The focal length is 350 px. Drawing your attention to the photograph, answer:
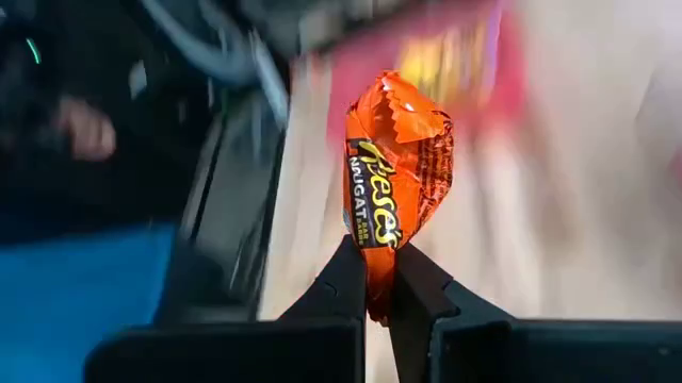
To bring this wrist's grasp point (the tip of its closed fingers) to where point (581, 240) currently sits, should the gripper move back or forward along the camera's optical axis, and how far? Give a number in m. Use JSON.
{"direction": "forward", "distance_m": 0.212}

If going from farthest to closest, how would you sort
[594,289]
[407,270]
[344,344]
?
[594,289] > [407,270] > [344,344]

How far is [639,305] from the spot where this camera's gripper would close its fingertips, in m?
0.293

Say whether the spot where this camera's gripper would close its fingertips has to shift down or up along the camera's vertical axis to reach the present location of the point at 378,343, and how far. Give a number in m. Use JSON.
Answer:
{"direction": "down", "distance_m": 0.149}

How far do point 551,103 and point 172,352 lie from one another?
46.2 centimetres

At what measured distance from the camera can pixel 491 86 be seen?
17.16 inches

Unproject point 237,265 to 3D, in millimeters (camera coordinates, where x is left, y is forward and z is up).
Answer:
(155, 484, -104)

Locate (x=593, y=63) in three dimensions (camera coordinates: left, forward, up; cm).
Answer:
(-28.3, 39.6, 14.9)

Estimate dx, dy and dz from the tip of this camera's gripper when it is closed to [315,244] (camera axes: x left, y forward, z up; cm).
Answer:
(5.6, 38.5, -5.7)

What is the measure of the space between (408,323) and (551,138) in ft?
1.264

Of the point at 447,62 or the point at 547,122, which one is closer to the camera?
the point at 547,122

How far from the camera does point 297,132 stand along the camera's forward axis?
2.121 ft

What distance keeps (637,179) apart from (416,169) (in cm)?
33.6

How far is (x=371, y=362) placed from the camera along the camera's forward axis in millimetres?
374

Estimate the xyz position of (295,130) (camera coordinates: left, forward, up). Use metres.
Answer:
(0.098, 0.653, 0.116)

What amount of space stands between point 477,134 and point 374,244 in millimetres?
384

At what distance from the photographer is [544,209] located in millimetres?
352

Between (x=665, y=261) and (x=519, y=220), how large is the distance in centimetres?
11.6

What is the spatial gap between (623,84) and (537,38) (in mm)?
132

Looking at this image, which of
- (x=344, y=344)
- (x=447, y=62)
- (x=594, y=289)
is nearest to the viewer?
(x=344, y=344)

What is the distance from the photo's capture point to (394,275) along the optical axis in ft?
0.272

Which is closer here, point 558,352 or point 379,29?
point 558,352

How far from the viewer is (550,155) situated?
0.374m

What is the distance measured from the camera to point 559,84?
0.407 m

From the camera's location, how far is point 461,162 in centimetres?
43.0

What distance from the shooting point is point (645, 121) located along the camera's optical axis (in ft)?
1.113

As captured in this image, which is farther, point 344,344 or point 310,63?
point 310,63
